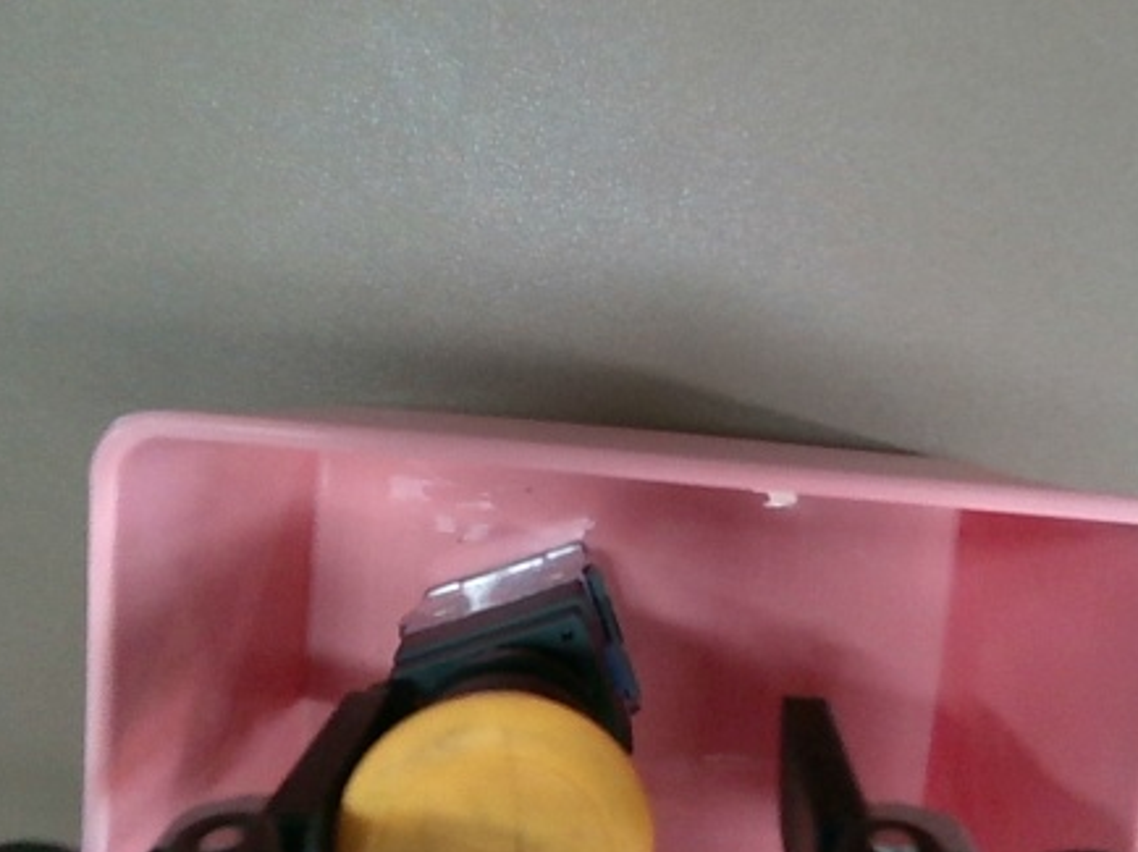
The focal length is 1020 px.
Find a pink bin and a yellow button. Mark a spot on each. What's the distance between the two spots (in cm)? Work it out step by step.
Pink bin: pixel (989, 630), depth ≈ 18.9 cm
Yellow button: pixel (494, 845), depth ≈ 12.1 cm
Offset in the image plane ≈ 8.2 cm
Depth offset = 18.9 - 12.1 = 6.8 cm
Straight-line distance = sqrt(offset in the image plane^2 + depth offset^2) = sqrt(8.2^2 + 6.8^2) = 10.7 cm
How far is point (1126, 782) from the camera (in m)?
0.144
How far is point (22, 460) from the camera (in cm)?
19.4
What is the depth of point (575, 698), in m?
0.139
